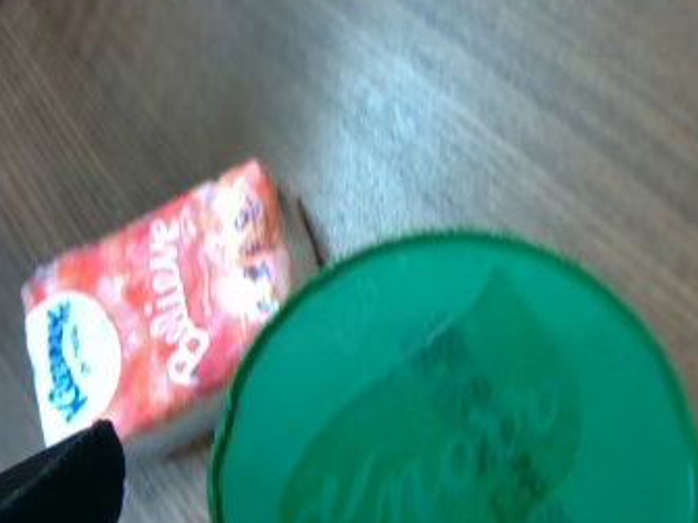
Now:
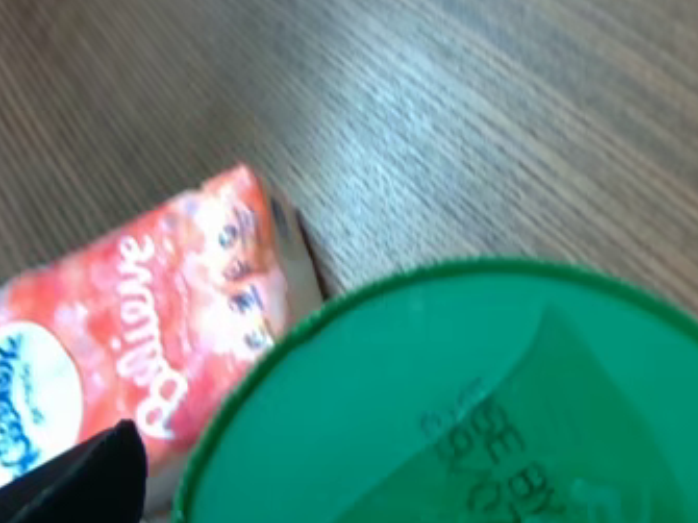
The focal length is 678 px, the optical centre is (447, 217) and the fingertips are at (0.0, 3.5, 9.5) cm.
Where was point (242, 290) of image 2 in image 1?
[254, 264]
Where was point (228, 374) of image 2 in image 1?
[242, 331]
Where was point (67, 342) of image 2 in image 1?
[108, 308]
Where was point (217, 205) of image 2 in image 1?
[232, 193]
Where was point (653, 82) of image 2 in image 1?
[605, 89]
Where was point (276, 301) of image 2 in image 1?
[281, 272]
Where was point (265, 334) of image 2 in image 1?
[273, 298]
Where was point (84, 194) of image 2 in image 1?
[113, 185]
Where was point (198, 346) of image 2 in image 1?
[218, 310]
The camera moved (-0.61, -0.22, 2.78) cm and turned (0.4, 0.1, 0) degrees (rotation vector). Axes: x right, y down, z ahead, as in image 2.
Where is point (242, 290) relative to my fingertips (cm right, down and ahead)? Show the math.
In image 1: (254, 264)
Lens distortion: small
With the camera's turn undone = (254, 264) rotated by (-0.4, -0.1, 0) degrees = (253, 269)
Parallax in y = 269 - 290 = -21 px
Pixels from centre = 269 - 217 = 52 px
Depth = (focal length · move down - pixels from centre · move ahead) / parallax = (678 · (-0.22) - 52 · 2.78) / (-21) = (-149.16 - 144.56) / (-21) = -293.72 / (-21) = 14.0 cm
Right of the camera = (x - centre x) · depth / focal length = (242 - 447) · 14.0 / 678 = -4.2 cm
Down from the camera = (y - centre y) · depth / focal length = (290 - 217) · 14.0 / 678 = 1.5 cm
Offset = (right, down, depth) - fingertips = (-4.2, 1.5, 14.0) - (0.0, 3.5, 9.5) = (-4.2, -2.0, 4.5) cm
Between the fingers? no
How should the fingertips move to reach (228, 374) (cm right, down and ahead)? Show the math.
In image 1: (242, 331)
Lens distortion: small
With the camera's turn undone = (242, 331) rotated by (-0.4, -0.1, 0) degrees = (240, 336)
Parallax in y = 336 - 374 = -38 px
Pixels from centre = 336 - 217 = 119 px
Depth = (focal length · move down - pixels from centre · move ahead) / parallax = (678 · (-0.22) - 119 · 2.78) / (-38) = (-149.16 - 330.82) / (-38) = -479.98 / (-38) = 12.6 cm
Right of the camera = (x - centre x) · depth / focal length = (228 - 447) · 12.6 / 678 = -4.1 cm
Down from the camera = (y - centre y) · depth / focal length = (374 - 217) · 12.6 / 678 = 2.9 cm
Offset = (right, down, depth) - fingertips = (-4.1, 2.9, 12.6) - (0.0, 3.5, 9.5) = (-4.1, -0.6, 3.1) cm
Between the fingers? no
